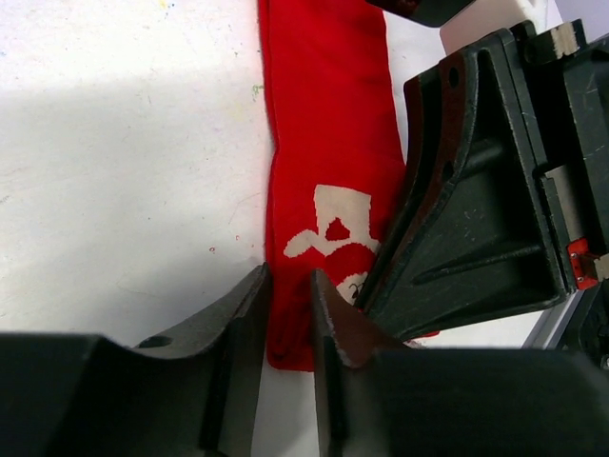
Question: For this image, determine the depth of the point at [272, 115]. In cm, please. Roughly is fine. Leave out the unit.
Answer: 17

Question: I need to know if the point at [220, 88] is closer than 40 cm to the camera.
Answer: Yes.

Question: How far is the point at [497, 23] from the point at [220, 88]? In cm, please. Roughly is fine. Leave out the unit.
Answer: 12

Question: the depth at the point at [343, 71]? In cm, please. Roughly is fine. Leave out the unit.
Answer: 20

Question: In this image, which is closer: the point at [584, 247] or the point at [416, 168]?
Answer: point at [584, 247]

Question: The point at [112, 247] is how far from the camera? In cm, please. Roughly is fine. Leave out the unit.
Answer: 12

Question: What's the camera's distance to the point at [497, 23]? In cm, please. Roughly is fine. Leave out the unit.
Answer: 15

